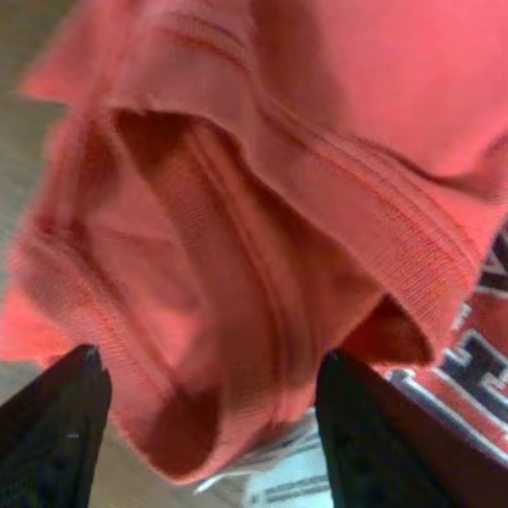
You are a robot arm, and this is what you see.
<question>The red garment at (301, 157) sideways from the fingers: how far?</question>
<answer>19mm to the right</answer>
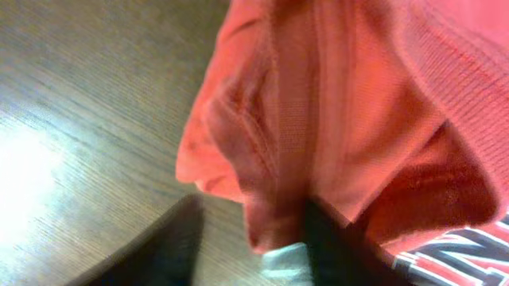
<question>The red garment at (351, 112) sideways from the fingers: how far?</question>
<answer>38mm to the right</answer>
